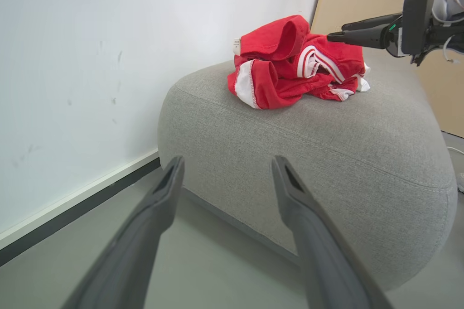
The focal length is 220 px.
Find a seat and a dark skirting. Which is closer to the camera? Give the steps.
Seat: at (321, 164), depth ≈ 32.9 cm
Dark skirting: at (50, 227), depth ≈ 46.3 cm
Depths: 32.9 < 46.3
Answer: seat
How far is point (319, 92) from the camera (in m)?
0.390
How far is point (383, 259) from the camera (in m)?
0.322
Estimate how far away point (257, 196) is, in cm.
39.2
